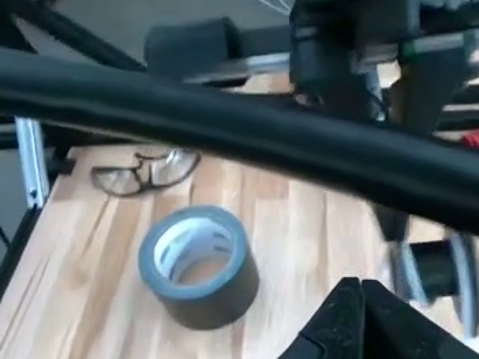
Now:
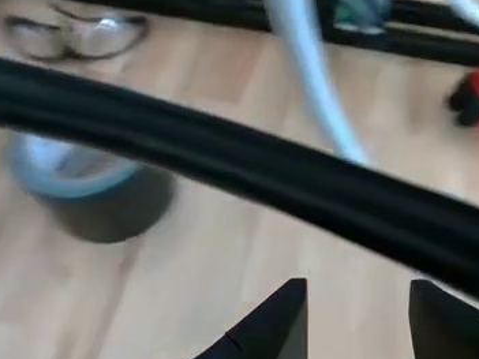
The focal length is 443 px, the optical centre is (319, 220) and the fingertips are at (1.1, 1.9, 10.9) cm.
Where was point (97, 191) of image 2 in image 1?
[216, 289]
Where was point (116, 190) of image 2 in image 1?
[228, 285]
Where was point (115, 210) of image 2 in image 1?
[226, 301]
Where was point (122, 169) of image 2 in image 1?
[229, 269]
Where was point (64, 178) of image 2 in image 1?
[186, 282]
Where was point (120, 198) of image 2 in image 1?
[230, 290]
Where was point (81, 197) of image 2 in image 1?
[205, 295]
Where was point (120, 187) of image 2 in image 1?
[230, 282]
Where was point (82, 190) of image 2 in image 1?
[205, 290]
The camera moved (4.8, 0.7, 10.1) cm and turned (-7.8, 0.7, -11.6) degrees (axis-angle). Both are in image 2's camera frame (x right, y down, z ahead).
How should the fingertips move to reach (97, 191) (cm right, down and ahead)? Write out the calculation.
Match in image 1: (216, 289)
Lens distortion: small
Corrected for the turn = (216, 289) rotated by (7.8, -0.7, 11.6) degrees = (206, 206)
Shift in x = 206 - 97 = 109 px
Pixels from centre = 206 - 319 = -113 px
Depth = (focal length · move right - pixels from centre · move ahead) / shift = (443 · 4.8 - (-113) · 10.1) / 109 = (2126.4 - (-1141.3)) / 109 = 3267.7 / 109 = 30.0 cm
Right of the camera ≈ -15.2 cm
Down from the camera ≈ -2.0 cm
Offset = (right, down, depth) - fingertips = (-15.2, -2.0, 30.0) - (1.1, 1.9, 10.9) = (-16.3, -3.9, 19.1) cm
Between the fingers? no
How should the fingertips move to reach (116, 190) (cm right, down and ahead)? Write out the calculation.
Match in image 1: (228, 285)
Lens distortion: small
Corrected for the turn = (228, 285) rotated by (7.8, -0.7, 11.6) degrees = (218, 205)
Shift in x = 218 - 116 = 102 px
Pixels from centre = 218 - 319 = -101 px
Depth = (focal length · move right - pixels from centre · move ahead) / shift = (443 · 4.8 - (-101) · 10.1) / 102 = (2126.4 - (-1020.1)) / 102 = 3146.5 / 102 = 30.8 cm
Right of the camera = (x - centre x) · depth / focal length = (116 - 319) · 30.8 / 443 = -14.1 cm
Down from the camera = (y - centre y) · depth / focal length = (190 - 220) · 30.8 / 443 = -2.1 cm
Offset = (right, down, depth) - fingertips = (-14.1, -2.1, 30.8) - (1.1, 1.9, 10.9) = (-15.2, -4.0, 19.9) cm
Between the fingers? no
